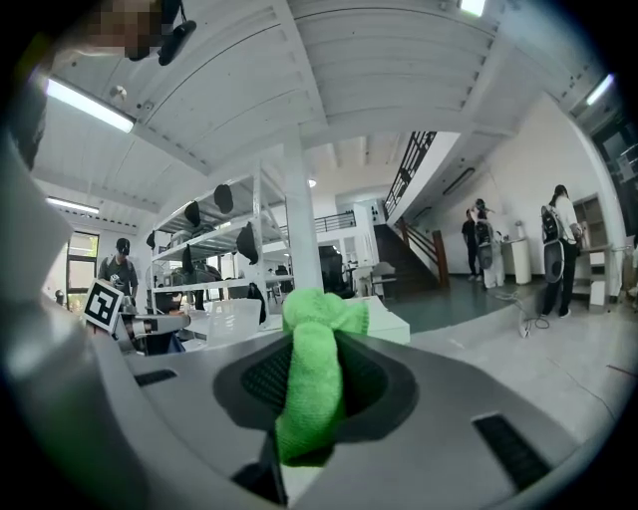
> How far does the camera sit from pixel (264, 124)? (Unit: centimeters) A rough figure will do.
142 cm.
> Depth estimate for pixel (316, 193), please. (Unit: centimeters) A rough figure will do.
656 cm.
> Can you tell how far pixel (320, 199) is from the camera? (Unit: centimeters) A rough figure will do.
658 cm.
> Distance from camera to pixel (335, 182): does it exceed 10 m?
No.
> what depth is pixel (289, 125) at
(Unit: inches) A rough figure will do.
60 in.
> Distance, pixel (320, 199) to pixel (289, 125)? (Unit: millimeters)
5146 mm.
